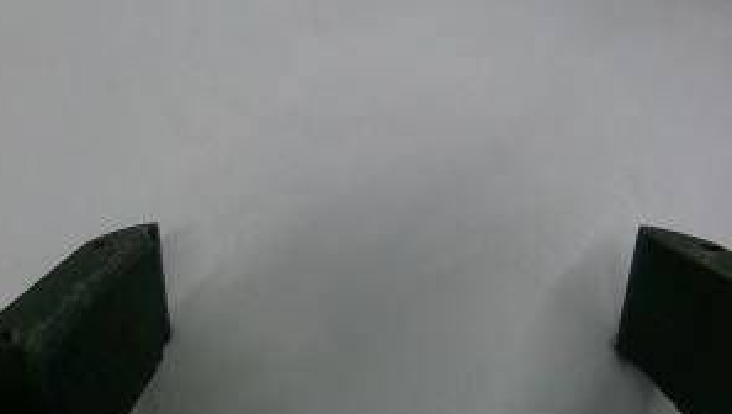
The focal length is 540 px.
- Estimate, in the real 3D scene, the distance from the spot at pixel (713, 402) to the spot at pixel (50, 161). I need it in mm. Format: JSON
- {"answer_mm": 132}
- If you measured from the camera, would the spot at pixel (173, 375) or the spot at pixel (661, 38) be closer? Format: JSON
- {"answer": "spot at pixel (173, 375)"}
- What's the distance to the spot at pixel (713, 402) from the camera position, in mm? Format: JSON
- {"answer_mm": 73}
